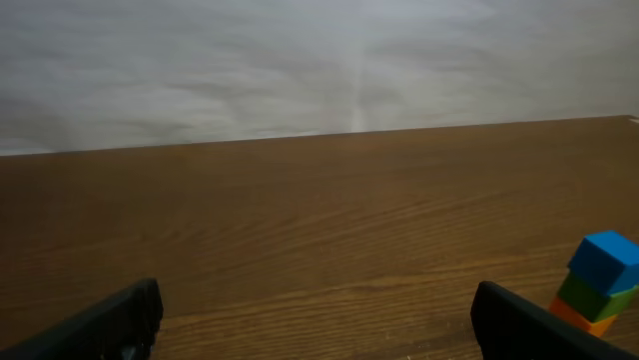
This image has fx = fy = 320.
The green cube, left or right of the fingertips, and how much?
181 mm to the right
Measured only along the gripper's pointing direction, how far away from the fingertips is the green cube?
94 mm
